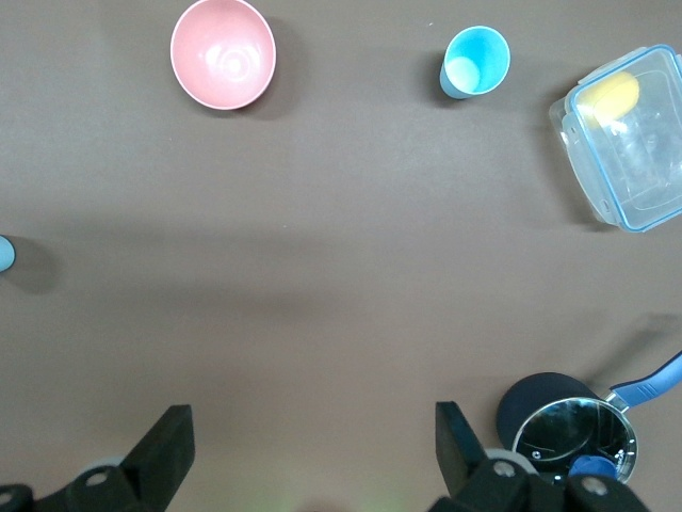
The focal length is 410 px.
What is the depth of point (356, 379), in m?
0.65
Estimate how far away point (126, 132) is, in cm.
58.8
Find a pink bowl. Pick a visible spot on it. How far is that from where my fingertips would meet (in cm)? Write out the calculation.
Where the fingertips would meet: at (316, 408), depth ≈ 16.4 cm
Pink bowl: at (224, 53), depth ≈ 55.7 cm
Forward = object depth − fingertip depth = 55.7 − 16.4 = 39.3 cm
Right of the fingertips ≈ -15.1 cm
Down from the fingertips ≈ -33.7 cm
Total distance = √(forward² + right² + down²) = √(39.3² + (-15.1)² + (-33.7)²) = 53.9 cm
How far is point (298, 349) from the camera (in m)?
0.64
